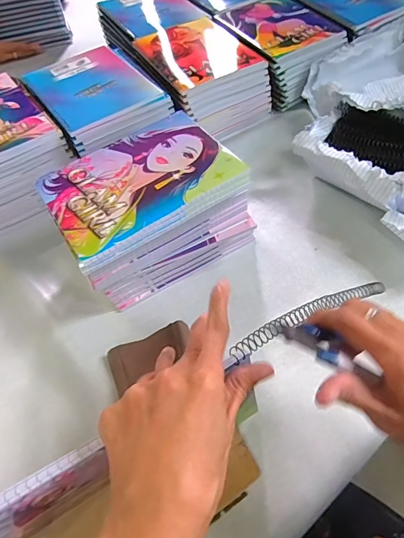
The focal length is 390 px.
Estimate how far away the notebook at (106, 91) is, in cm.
61.4
